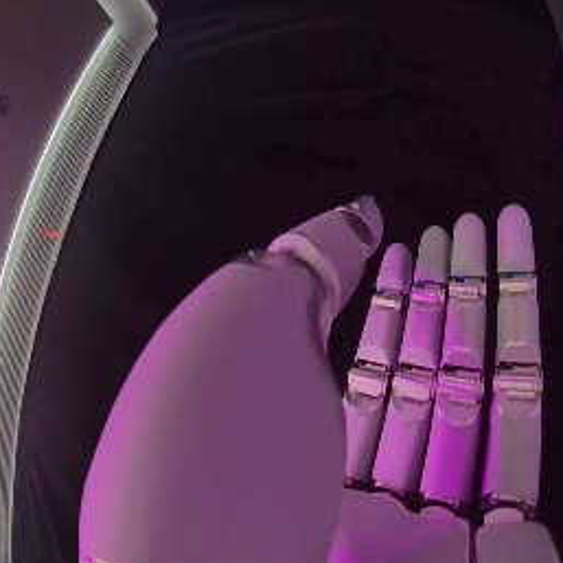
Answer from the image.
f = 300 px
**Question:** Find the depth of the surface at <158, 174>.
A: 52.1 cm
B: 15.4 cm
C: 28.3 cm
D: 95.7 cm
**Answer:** D

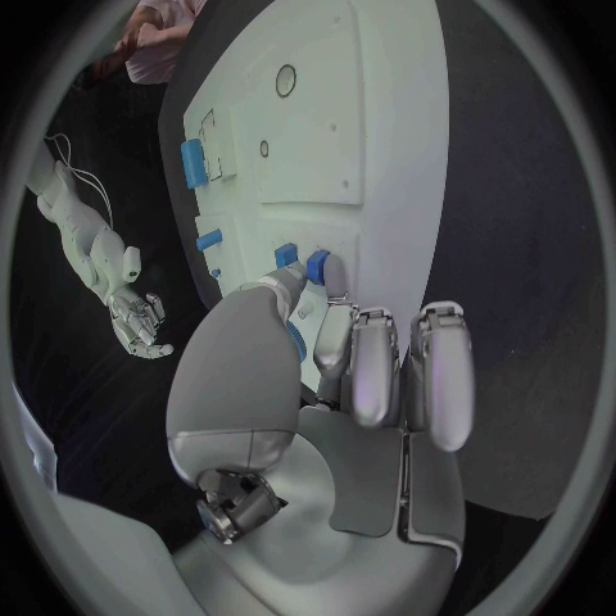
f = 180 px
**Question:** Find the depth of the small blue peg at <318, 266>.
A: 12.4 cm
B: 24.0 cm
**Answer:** A

